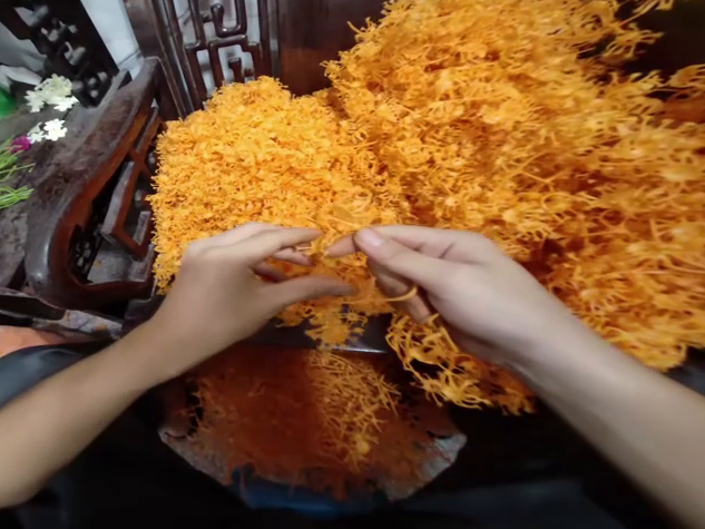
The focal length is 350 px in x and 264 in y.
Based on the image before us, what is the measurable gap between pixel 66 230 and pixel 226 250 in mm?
175

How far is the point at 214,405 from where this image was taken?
0.60 m

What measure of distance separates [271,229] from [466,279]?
0.363ft

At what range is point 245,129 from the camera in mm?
415

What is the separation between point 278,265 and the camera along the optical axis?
0.981 ft

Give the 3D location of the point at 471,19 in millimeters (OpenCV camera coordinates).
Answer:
(119, -327, 394)

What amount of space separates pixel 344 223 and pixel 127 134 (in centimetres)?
31.0

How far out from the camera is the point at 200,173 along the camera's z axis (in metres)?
0.42

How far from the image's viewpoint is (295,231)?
0.807ft

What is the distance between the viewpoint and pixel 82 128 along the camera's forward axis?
1.218 feet

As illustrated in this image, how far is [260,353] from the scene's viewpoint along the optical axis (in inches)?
21.37

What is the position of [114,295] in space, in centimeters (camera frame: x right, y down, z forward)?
(-25.0, 5.5, 34.0)

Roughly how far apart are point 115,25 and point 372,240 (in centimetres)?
65.6

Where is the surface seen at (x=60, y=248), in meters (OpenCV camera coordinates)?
(-0.239, -0.011, 0.238)

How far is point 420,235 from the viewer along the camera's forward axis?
0.846ft

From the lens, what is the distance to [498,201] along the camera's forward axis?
38.5cm

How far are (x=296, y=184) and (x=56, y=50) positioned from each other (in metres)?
0.38
